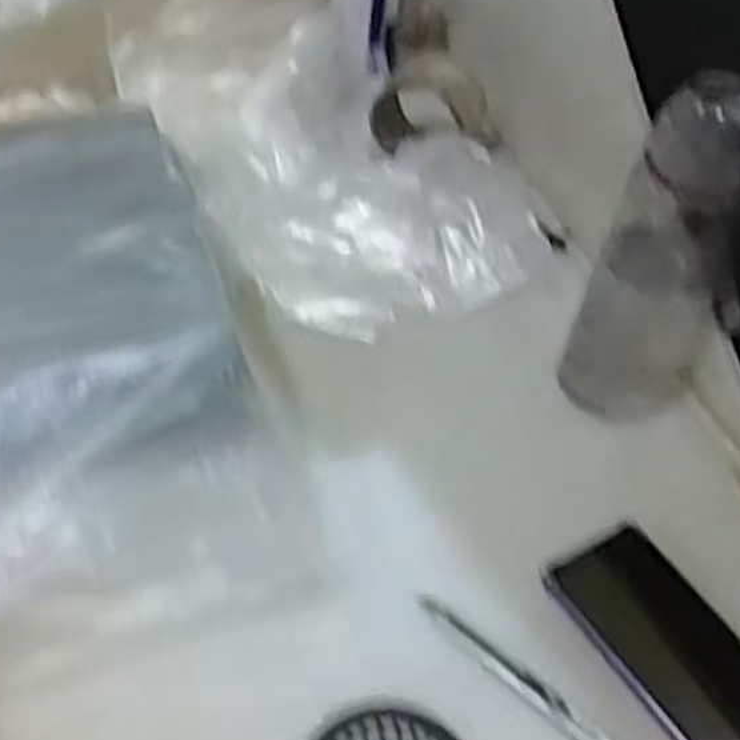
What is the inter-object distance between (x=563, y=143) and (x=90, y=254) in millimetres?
365

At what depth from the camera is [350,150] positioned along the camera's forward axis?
0.86 meters

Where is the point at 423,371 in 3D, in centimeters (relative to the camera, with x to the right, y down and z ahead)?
(3.6, 0.1, 73.9)

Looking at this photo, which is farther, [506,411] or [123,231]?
[506,411]

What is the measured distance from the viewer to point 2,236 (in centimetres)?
61.3

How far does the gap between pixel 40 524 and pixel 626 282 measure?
0.39 m

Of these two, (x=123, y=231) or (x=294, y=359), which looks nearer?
(x=123, y=231)

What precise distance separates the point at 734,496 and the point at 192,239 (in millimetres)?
387

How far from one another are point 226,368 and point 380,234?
207 millimetres

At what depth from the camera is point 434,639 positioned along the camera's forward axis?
60.1 centimetres

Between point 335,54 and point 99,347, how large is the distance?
1.325 ft

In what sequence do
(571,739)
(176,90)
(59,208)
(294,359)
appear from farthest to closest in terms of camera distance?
(176,90) → (294,359) → (59,208) → (571,739)

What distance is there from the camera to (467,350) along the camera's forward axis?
74.7cm

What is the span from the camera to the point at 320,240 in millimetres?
760

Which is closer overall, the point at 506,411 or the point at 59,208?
the point at 59,208

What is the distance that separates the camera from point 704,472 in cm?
69.4

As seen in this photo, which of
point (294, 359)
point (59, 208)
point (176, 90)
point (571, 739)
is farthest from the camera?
point (176, 90)

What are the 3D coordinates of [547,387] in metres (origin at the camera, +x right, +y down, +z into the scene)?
(0.121, 0.012, 0.731)

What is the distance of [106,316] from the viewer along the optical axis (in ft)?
1.96

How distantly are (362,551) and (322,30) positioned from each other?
1.536 feet

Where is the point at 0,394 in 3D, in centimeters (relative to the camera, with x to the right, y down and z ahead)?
(-21.5, 1.4, 56.2)

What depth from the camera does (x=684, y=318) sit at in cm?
67.5

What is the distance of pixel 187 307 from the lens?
606mm
